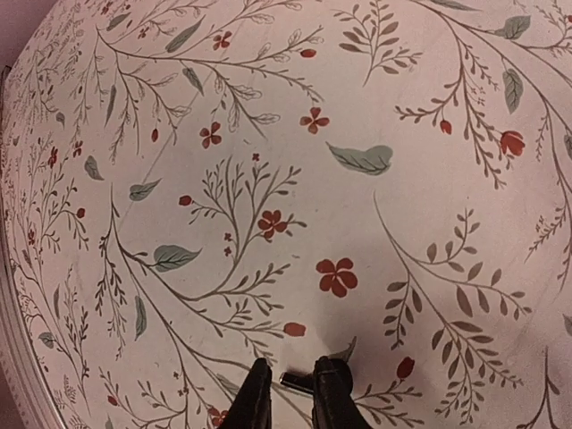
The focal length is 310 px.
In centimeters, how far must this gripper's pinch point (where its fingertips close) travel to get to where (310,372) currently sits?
3.0

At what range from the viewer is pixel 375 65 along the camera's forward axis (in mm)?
125

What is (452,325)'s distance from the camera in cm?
10.1

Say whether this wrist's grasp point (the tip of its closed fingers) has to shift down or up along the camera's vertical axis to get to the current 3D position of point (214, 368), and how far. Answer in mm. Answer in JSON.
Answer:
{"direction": "down", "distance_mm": 24}

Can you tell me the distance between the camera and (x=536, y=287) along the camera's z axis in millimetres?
90

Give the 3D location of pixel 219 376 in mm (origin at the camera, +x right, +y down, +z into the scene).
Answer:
(-33, 80, 131)

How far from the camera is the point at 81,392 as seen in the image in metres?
0.167

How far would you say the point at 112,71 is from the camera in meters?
0.195

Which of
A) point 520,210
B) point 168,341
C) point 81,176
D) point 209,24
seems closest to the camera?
point 520,210

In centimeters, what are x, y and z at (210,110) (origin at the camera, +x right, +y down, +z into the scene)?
(-4.1, -5.4, 15.2)

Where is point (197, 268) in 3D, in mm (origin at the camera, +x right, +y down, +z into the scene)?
(-43, 27, 142)

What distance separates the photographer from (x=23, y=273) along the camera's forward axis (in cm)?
21.3

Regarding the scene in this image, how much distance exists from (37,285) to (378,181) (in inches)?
10.92

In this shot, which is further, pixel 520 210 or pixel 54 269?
pixel 54 269

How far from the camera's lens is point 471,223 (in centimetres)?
10.4

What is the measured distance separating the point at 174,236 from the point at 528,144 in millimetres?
172

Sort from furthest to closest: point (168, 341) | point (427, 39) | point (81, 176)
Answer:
point (81, 176) → point (168, 341) → point (427, 39)

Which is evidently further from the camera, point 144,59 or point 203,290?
point 144,59

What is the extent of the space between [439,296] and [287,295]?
0.062m

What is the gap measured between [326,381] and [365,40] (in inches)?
5.65

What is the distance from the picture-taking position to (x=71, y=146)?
0.201m

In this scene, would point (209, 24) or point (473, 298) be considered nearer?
point (473, 298)

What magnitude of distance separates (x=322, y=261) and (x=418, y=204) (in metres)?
0.045

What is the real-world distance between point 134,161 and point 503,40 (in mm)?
213

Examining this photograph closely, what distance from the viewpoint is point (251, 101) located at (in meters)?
0.144

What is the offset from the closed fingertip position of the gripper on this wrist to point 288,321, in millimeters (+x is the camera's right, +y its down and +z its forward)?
(-1, -6, 30)

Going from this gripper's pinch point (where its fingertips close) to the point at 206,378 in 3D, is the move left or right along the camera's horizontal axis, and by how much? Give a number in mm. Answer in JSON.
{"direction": "left", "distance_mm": 42}
